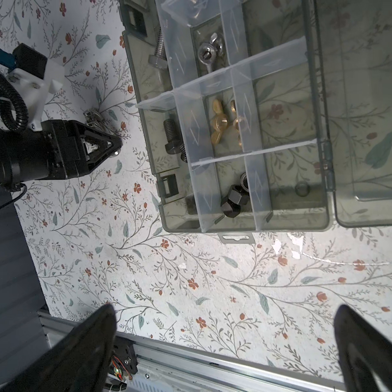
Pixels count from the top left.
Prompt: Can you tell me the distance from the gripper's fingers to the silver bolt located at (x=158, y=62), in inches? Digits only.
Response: 10.8

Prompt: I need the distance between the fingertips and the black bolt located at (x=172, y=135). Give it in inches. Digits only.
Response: 9.3

